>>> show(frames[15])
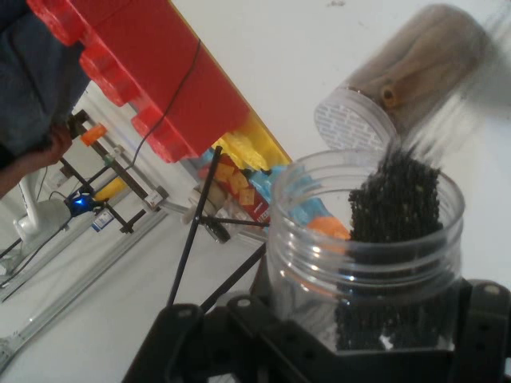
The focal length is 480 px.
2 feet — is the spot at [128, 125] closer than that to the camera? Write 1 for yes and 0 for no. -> 0
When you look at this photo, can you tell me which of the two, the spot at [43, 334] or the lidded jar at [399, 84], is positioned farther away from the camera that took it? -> The spot at [43, 334] is further.
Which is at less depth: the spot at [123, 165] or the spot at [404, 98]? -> Looks like the spot at [404, 98].
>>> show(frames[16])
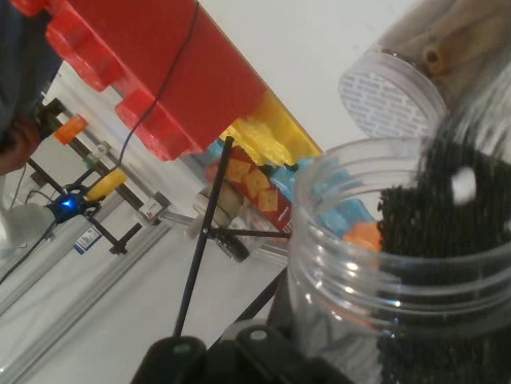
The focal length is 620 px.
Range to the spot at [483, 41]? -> 1.1 feet from the camera.
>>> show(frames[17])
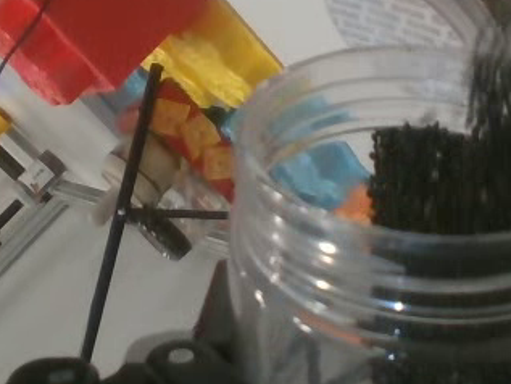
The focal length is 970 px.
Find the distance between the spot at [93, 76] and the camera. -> I'd estimate 3.1 feet.
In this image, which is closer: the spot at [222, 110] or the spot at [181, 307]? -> The spot at [222, 110], by the look of it.
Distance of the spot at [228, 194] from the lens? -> 3.9 feet, roughly.
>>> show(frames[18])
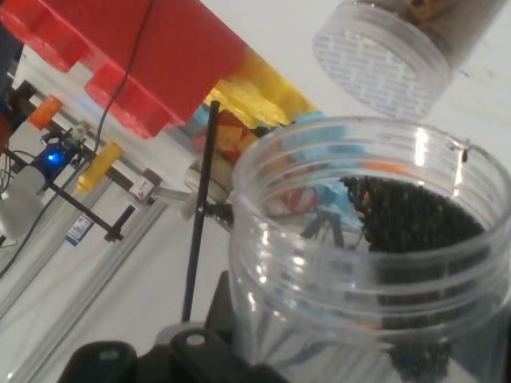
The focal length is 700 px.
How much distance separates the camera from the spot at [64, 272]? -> About 10.2 feet.
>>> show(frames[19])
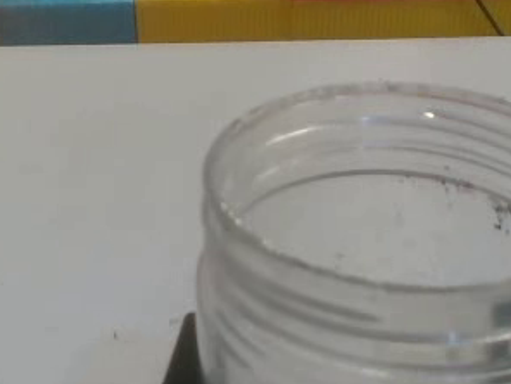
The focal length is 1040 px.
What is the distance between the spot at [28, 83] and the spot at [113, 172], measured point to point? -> They're about 0.4 feet apart.
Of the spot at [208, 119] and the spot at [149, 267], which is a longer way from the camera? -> The spot at [208, 119] is further away.
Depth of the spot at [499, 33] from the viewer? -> Roughly 3.2 feet.
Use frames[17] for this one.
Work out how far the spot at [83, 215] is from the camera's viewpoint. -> Depth: 8.4 feet.
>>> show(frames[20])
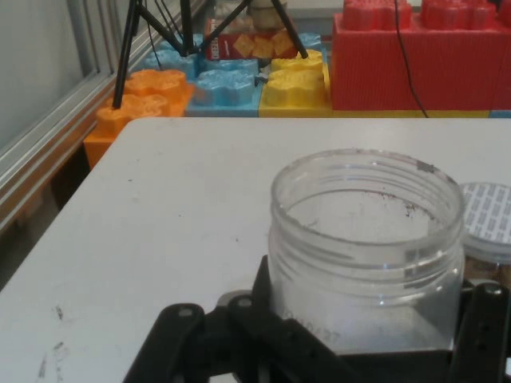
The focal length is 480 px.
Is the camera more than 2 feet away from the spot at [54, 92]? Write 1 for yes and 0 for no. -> 1
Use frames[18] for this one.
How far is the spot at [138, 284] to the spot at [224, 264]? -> I'd say 2.0 feet.
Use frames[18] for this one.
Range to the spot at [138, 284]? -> Roughly 8.1 feet from the viewpoint.
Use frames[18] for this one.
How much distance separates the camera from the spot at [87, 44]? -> 3.0 feet, roughly.
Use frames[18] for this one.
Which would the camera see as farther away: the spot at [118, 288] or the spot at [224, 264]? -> The spot at [118, 288], I'd say.
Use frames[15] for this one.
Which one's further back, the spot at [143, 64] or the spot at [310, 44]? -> The spot at [143, 64], it's more distant.
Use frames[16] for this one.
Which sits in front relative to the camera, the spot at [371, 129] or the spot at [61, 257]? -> the spot at [371, 129]
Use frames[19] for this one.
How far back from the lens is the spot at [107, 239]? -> The depth is 1.8 feet.
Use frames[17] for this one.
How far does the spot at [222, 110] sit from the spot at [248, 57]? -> Just about 0.6 feet.
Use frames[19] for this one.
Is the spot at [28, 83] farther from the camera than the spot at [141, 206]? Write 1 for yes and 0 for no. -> 1
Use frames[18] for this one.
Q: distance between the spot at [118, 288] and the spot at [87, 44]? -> That's roughly 5.9 feet.
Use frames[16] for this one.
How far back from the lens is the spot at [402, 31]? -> 1.1 feet.
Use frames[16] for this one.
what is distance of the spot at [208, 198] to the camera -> 3.8 feet or so.
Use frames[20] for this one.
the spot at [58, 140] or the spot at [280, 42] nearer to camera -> Looks like the spot at [58, 140].
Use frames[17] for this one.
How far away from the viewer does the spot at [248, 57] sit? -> The depth is 3.3 feet.
